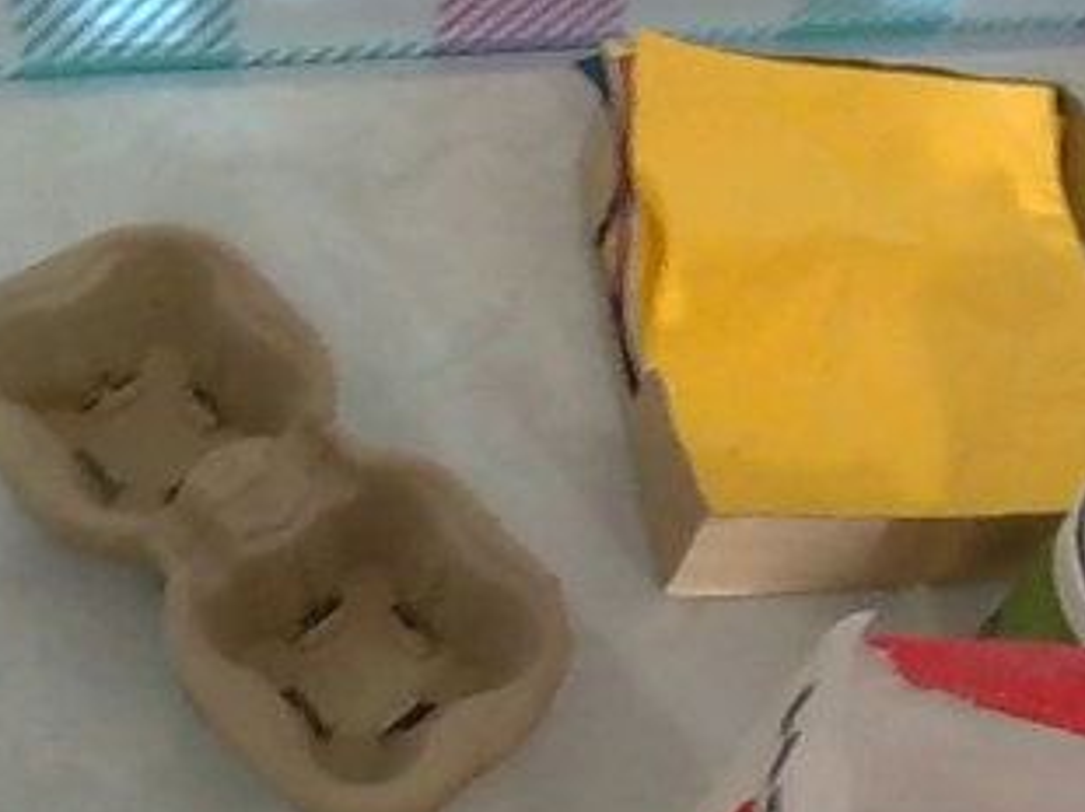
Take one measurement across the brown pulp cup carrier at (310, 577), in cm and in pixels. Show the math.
Real size: about 21.3 cm
Opposite edges: (18, 274), (491, 765)
Size in the image = sqrt((491 - 18)^2 + (765 - 274)^2) = 682 px
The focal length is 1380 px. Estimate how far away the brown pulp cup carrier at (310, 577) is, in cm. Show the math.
Distance from the camera = focal length * real size / size in the image = 1380 * 21.3 / 682 = 43.1 cm
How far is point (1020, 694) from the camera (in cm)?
21.8
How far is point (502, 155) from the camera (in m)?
0.575
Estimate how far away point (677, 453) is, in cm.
46.7
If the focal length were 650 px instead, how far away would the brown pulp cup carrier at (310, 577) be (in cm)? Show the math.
Distance from the camera = focal length * real size / size in the image = 650 * 21.3 / 682 = 20.3 cm
